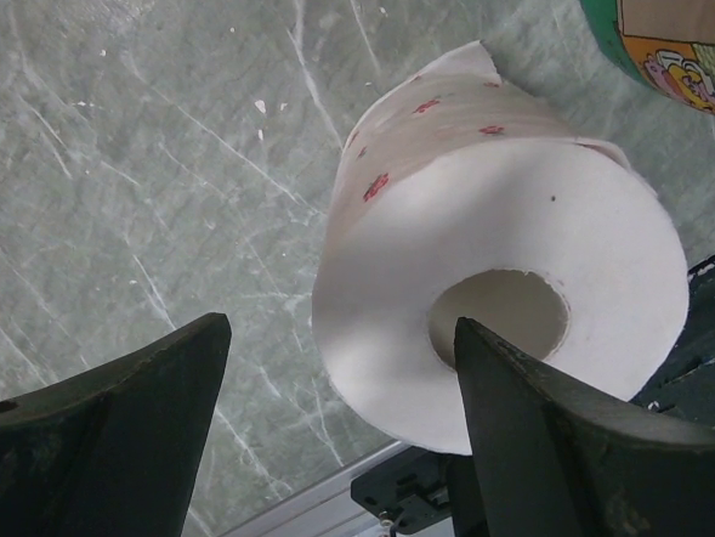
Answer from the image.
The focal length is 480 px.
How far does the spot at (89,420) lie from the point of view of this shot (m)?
about 0.08 m

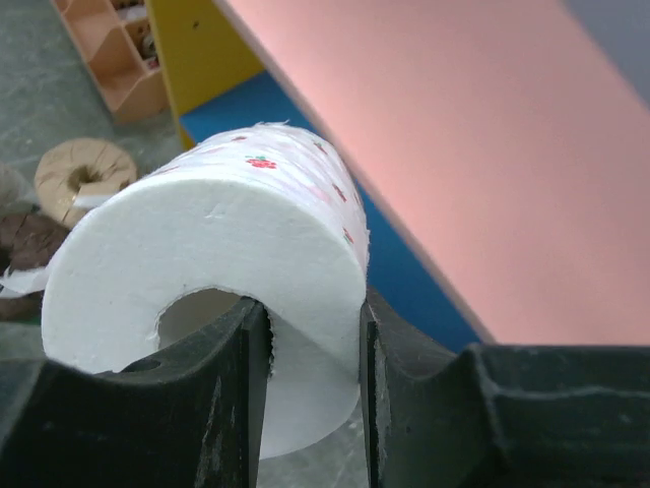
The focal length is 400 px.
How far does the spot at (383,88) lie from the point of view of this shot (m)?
about 0.22 m

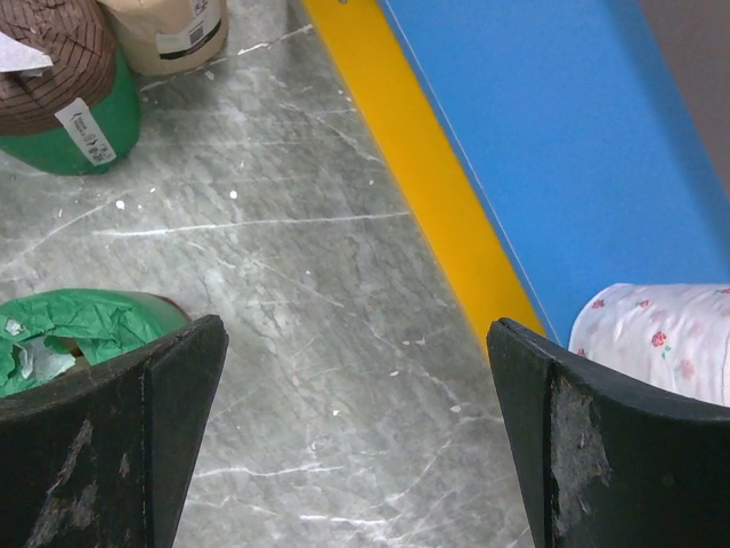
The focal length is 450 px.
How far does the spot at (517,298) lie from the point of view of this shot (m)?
about 0.47 m

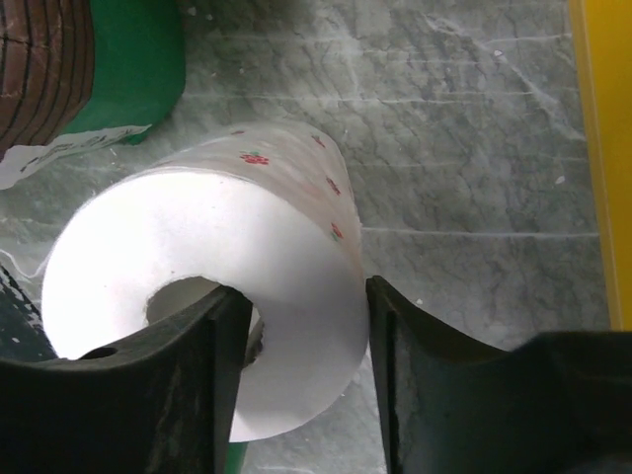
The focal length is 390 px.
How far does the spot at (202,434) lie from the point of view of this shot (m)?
about 0.08 m

